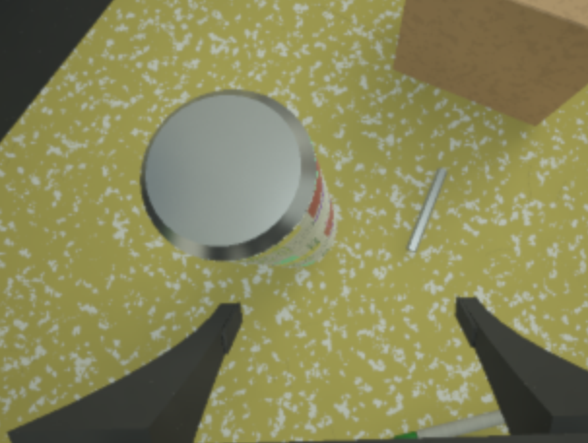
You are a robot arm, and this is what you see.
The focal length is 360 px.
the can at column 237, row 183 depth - 10.7 cm
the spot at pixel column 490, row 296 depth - 21.1 cm
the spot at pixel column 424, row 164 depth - 22.9 cm
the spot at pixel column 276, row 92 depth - 25.5 cm
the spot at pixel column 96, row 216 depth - 26.4 cm
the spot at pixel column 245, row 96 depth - 11.1 cm
